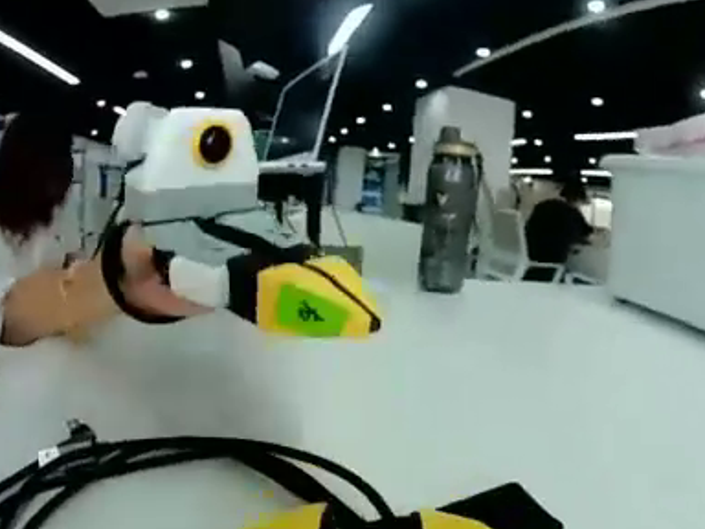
the spot at <671, 491> depth estimate ... 120 millimeters
depth to the spot at <544, 454> ... 166 millimeters
distance from camera to the spot at <248, 146> ... 217 millimeters
measured distance the spot at <544, 454> to the spot at <349, 353> ... 168 millimeters
